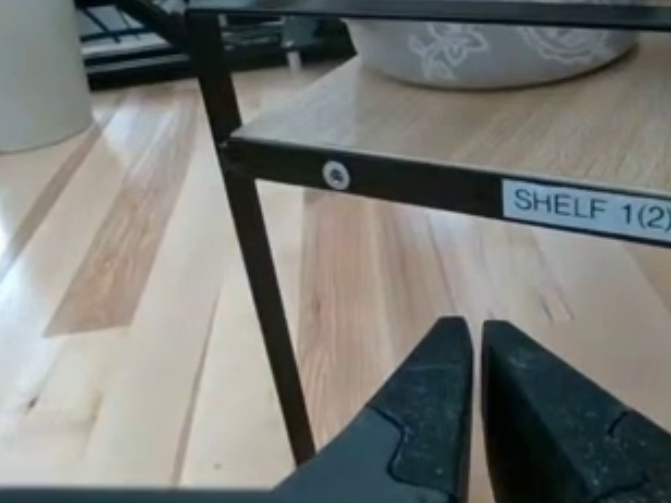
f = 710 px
Operator: Could you estimate how far the spot at <447, 436> is from the camera?
Robot: 2.6 inches.
Operator: Seen from the camera, which is farther off, the spot at <55, 192> or the spot at <408, 440>?
Robot: The spot at <55, 192>.
Operator: In this image, is the spot at <99, 66> over 20 inches away from the camera?
Robot: Yes.
Operator: Is the gap between the camera and the spot at <136, 9> smaller than 20 inches?
Robot: No.
Operator: Which is farther away in this picture, the spot at <491, 371> or the spot at <364, 458>?
Robot: The spot at <491, 371>.
Operator: How far do you reckon the spot at <55, 192> is from the spot at <136, 9>?
Robot: 13.1 inches.
